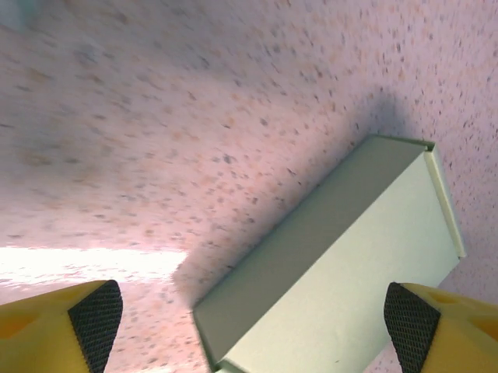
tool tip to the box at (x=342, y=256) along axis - 52 millimetres.
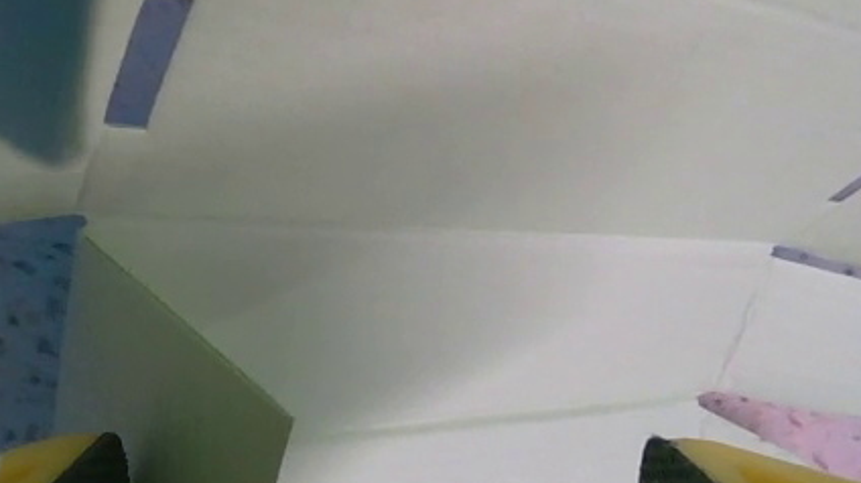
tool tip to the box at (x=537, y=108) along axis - 45 millimetres.
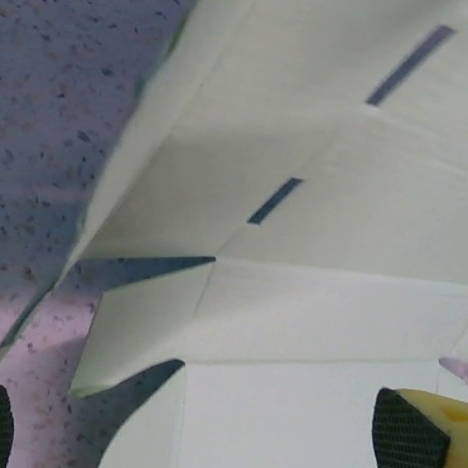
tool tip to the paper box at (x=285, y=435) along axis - 68 millimetres.
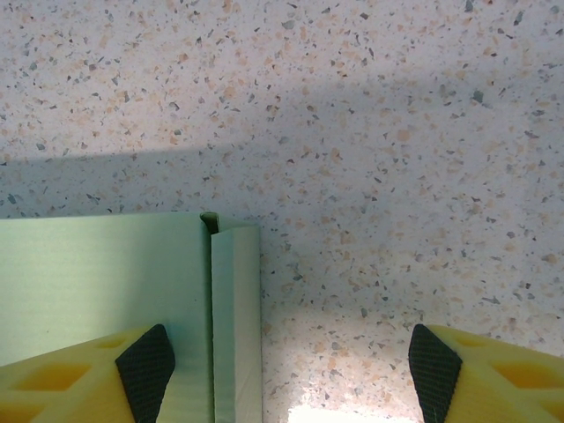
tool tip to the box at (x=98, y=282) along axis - 15 millimetres.
